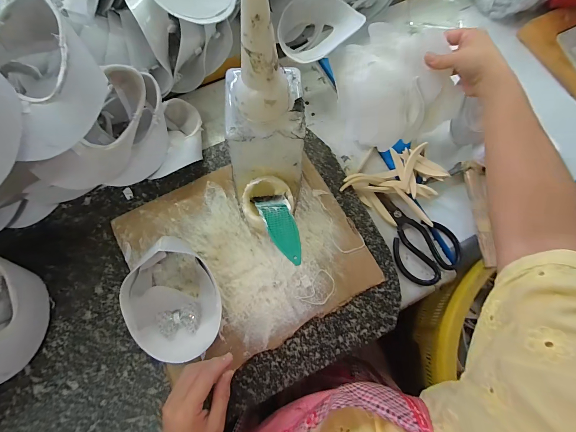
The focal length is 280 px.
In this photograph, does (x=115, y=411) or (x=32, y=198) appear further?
(x=32, y=198)

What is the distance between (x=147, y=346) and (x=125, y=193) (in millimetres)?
235

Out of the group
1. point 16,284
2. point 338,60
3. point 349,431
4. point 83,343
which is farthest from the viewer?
point 338,60

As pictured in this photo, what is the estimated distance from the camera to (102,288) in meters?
0.404

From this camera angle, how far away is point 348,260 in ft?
1.393

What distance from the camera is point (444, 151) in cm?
54.7

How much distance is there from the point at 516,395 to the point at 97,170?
481mm

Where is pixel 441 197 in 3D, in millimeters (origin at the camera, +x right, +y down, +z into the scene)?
(263, -32, 487)

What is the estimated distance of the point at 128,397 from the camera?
369 millimetres

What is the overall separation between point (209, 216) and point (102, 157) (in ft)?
0.525

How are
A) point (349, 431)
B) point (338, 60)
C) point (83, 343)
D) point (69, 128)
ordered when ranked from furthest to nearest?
point (338, 60) > point (83, 343) > point (69, 128) > point (349, 431)

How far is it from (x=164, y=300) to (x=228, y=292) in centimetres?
8.5

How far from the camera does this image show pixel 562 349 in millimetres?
206

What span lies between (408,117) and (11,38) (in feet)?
1.657

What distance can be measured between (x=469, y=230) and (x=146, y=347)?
1.686ft

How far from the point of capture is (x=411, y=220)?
464mm

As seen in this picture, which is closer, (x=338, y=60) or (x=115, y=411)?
(x=115, y=411)

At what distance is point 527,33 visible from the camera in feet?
1.923

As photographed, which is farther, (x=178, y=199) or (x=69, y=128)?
(x=178, y=199)

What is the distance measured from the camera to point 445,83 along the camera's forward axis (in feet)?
1.344

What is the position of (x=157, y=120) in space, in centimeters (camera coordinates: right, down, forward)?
(-19.4, -14.1, 40.9)

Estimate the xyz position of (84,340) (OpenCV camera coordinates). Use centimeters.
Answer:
(-28.4, 17.4, 38.5)

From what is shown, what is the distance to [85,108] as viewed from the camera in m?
0.299
